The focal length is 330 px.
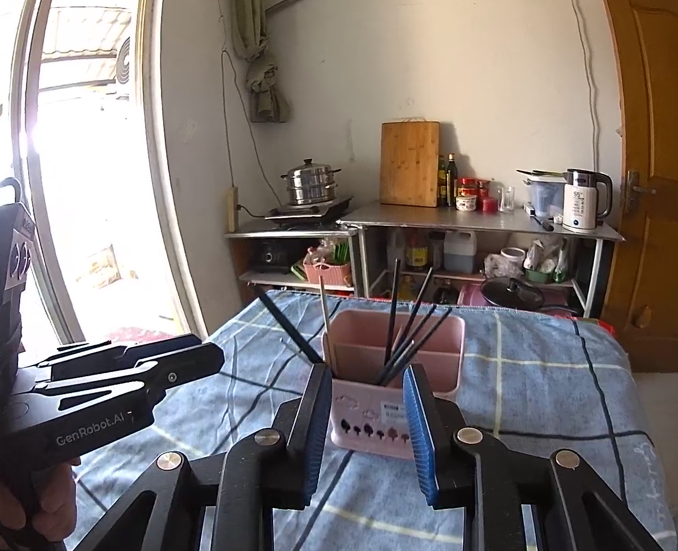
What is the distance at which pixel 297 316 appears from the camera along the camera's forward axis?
0.68 metres

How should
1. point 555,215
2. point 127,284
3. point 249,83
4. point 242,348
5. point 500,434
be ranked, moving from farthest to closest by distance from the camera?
point 127,284
point 249,83
point 555,215
point 242,348
point 500,434

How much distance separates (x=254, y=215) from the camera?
1.82m

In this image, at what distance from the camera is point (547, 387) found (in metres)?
0.38

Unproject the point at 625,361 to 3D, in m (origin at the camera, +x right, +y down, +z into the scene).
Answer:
(0.494, 0.143, 0.390)

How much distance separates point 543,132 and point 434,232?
78.4 centimetres

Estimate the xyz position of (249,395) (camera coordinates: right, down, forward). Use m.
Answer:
(-0.136, 0.177, 0.455)

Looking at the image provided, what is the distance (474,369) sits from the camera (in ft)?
1.48

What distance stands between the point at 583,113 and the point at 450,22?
81.1cm

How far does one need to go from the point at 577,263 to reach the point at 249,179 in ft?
5.87

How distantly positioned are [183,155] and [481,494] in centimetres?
162.7

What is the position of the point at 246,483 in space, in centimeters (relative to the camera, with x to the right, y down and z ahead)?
(-2.2, 4.7, 6.1)

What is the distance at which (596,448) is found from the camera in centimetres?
25.6

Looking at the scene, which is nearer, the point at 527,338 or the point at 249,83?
the point at 527,338

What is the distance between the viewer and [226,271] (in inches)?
66.57

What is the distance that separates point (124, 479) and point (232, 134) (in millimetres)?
1658

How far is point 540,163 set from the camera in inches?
52.09

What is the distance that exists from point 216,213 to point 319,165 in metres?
0.57

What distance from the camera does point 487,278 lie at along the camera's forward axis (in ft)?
4.84

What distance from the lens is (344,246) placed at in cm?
150.4

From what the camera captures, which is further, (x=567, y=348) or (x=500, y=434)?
(x=567, y=348)

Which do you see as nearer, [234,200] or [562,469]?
[562,469]

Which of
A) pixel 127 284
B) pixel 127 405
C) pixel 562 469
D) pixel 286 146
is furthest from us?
pixel 127 284
